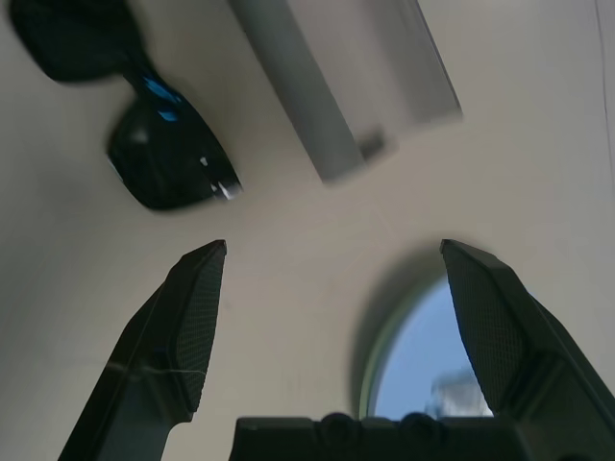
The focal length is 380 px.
Query: Which one is more distant from the lens: the point at <270, 307> or the point at <133, 126>?
Result: The point at <270, 307>.
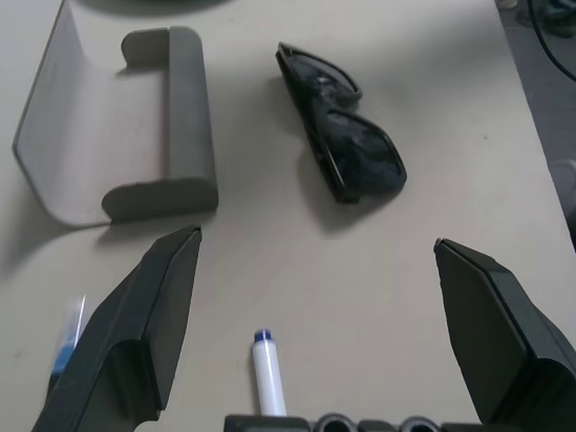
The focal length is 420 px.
Query: Which one is more distant from the lens: the point at <200, 80> or the point at <363, 409>?
Result: The point at <200, 80>.
